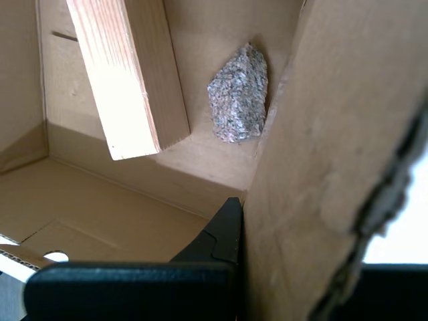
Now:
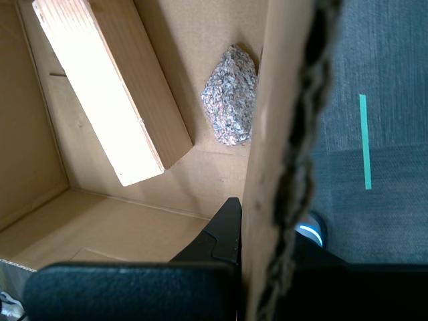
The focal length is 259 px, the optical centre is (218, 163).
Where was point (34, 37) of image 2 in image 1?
out of view
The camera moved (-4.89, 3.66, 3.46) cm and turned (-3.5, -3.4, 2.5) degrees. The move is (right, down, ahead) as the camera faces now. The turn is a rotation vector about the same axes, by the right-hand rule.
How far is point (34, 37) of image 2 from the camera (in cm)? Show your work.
Same point in image 1: out of view, so can't triangulate
Depth ≈ 23.1 cm
